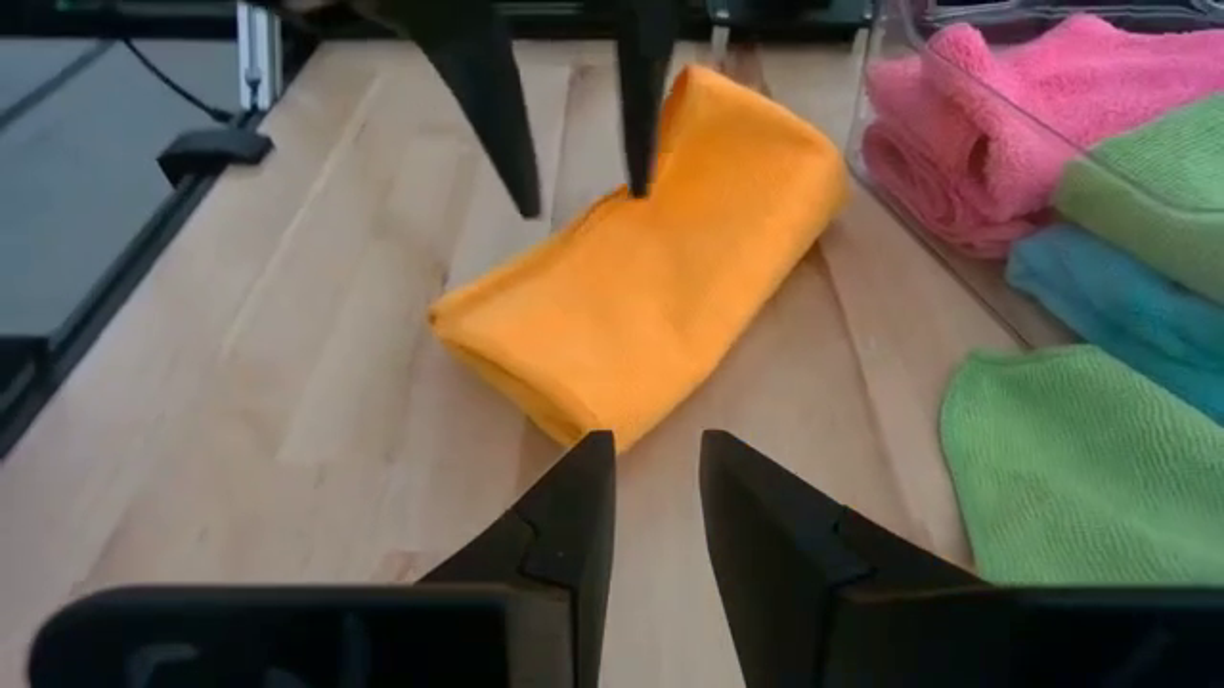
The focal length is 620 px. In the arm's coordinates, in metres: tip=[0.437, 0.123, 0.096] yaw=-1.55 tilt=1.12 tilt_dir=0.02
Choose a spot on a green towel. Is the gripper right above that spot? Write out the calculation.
Green towel: pixel (1085, 459)
Where the gripper would land: (643, 654)
Gap right in the picture ≈ 0.161 m
Gap up in the picture ≈ 0.062 m
Picture right, in the arm's axes = (cos(yaw), sin(yaw)) = (cos(-1.55), sin(-1.55)) = (0.021, -1.000)
Picture up, in the arm's axes = (-sin(yaw), cos(yaw)) = (1.000, 0.021)
Move = gap right × picture right + gap up × picture up = 0.161 × (0.021, -1.000) + 0.062 × (1.000, 0.021) = (0.065, -0.160) m
Goal = tip + move = (0.437, 0.123) + (0.065, -0.160) = (0.502, -0.037) m
Distance to move = √(0.065² + (-0.160)²) = 0.173 m
Lined up (within 0.02 m)? 0.173 ≥ 0.02, so no
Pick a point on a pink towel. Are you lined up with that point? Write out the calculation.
Pink towel: pixel (962, 155)
Where the gripper would land: (643, 654)
Gap right in the picture ≈ 0.146 m
Gap up in the picture ≈ 0.185 m
Picture right, in the arm's axes = (cos(yaw), sin(yaw)) = (cos(-1.55), sin(-1.55)) = (0.021, -1.000)
Picture up, in the arm's axes = (-sin(yaw), cos(yaw)) = (1.000, 0.021)
Move = gap right × picture right + gap up × picture up = 0.146 × (0.021, -1.000) + 0.185 × (1.000, 0.021) = (0.188, -0.142) m
Goal = tip + move = (0.437, 0.123) + (0.188, -0.142) = (0.625, -0.019) m
Distance to move = √(0.188² + (-0.142)²) = 0.236 m
Lined up (within 0.02 m)? 0.236 ≥ 0.02, so no
